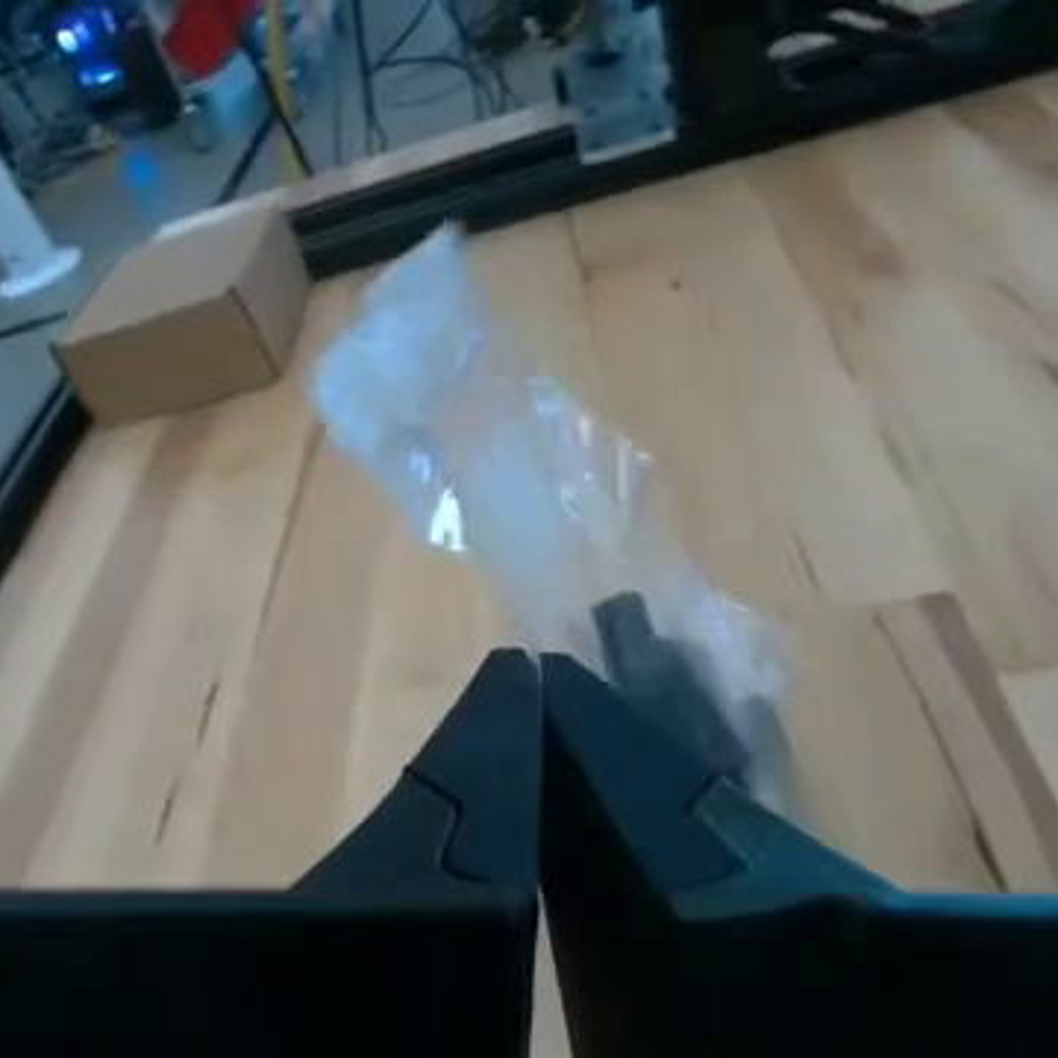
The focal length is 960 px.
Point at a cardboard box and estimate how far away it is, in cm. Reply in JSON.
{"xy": [186, 324], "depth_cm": 45.6}
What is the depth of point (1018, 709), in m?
0.23
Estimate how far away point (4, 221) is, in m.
3.00
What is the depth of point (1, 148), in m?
3.57
